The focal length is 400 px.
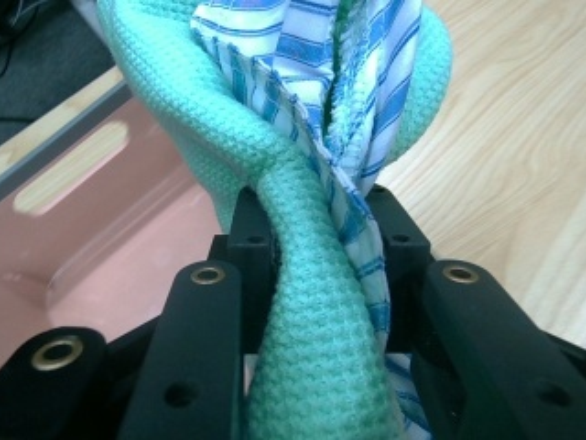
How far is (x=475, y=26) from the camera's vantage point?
0.337 m

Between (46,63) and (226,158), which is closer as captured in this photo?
(226,158)

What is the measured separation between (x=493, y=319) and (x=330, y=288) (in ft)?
0.097

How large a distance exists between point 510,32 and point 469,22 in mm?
33

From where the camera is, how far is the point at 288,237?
0.087 meters

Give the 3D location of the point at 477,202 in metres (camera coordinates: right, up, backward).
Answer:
(0.126, 0.012, -0.274)

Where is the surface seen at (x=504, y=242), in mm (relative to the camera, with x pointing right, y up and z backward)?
(137, -15, -260)

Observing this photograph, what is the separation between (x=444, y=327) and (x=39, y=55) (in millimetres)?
1800

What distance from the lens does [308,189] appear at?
0.303ft

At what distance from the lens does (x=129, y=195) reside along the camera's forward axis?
0.948 feet

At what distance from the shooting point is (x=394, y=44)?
0.301 ft

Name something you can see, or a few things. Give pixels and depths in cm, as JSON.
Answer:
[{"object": "bin", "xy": [33, 266], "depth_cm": 26.5}, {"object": "cloth", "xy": [326, 275], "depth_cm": 8.2}]

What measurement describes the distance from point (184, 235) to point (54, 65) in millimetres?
1496

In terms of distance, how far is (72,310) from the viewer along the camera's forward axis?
0.276m

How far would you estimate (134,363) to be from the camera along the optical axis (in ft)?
0.225

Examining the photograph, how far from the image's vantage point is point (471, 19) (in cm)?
34.1

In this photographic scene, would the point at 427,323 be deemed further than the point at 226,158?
No

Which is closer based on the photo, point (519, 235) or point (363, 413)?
point (363, 413)
